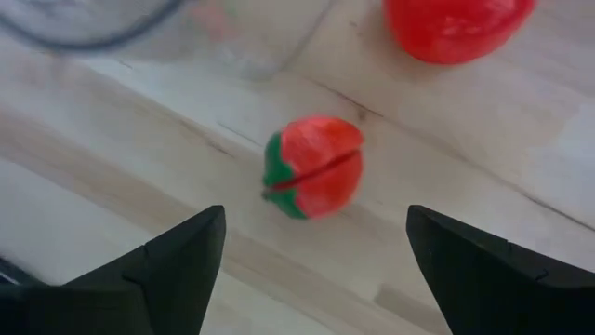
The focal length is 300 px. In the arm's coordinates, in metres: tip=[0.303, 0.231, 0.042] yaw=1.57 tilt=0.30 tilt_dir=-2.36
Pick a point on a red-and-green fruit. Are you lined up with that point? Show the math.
Red-and-green fruit: pixel (311, 167)
Spot straight below the gripper: (328, 207)
Offset right in the image ~ -0.006 m
Offset up in the image ~ 0.017 m
Image right, in the arm's axes = (cos(yaw), sin(yaw)) = (cos(1.57), sin(1.57)) = (0.001, 1.000)
Image up, in the arm's axes = (-sin(yaw), cos(yaw)) = (-1.000, 0.001)
Move = offset right * image right + offset up * image up = -0.006 * (0.001, 1.000) + 0.017 * (-1.000, 0.001) = (-0.017, -0.006) m
Target = tip + move = (0.303, 0.231) + (-0.017, -0.006) = (0.286, 0.225) m
Distance to move = sqrt((-0.017)**2 + (-0.006)**2) = 0.018 m
Lined up (within 0.02 m)? 0.018 < 0.02, so yes
